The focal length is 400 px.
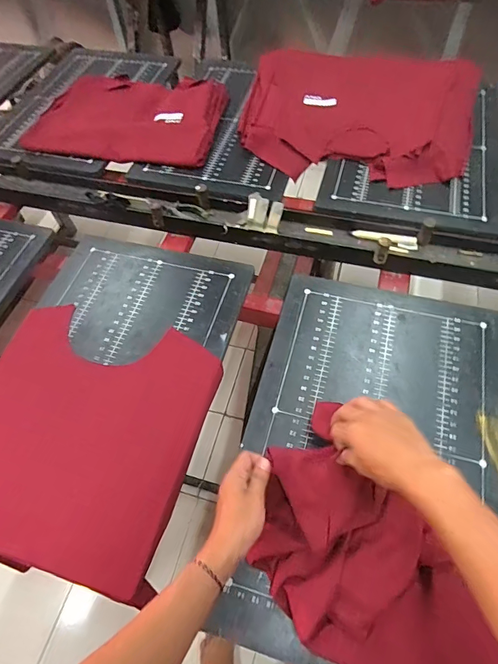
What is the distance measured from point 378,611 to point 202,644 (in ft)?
3.106

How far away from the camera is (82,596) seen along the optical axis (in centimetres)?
135.3

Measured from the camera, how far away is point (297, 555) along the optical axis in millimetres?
517

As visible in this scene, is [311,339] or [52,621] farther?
[52,621]

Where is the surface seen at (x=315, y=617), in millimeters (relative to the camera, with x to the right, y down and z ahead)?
(80, 342, 477)

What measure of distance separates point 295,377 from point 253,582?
1.020 ft

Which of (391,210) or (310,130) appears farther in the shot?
(310,130)

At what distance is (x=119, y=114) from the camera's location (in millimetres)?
1135

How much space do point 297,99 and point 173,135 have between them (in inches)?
13.60

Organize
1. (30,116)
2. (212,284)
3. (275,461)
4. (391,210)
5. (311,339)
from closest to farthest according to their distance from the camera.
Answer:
(275,461), (311,339), (212,284), (391,210), (30,116)

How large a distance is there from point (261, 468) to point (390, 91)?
104.8 cm

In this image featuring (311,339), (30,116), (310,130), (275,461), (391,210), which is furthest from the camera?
(30,116)

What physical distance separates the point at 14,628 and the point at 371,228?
63.56 inches

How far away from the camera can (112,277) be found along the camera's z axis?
84.1cm

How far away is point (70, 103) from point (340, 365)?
1.158 meters

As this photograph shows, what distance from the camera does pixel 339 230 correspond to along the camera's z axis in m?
0.864

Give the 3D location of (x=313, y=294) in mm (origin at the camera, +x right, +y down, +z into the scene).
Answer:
(126, -72, 777)

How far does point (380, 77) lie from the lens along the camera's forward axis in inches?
43.27

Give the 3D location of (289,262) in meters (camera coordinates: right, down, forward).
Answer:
(0.098, -0.167, 0.955)

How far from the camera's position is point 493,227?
33.11 inches

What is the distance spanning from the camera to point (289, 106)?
3.456 ft

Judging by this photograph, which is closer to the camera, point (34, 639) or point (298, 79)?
point (298, 79)

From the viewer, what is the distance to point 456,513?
14.53 inches
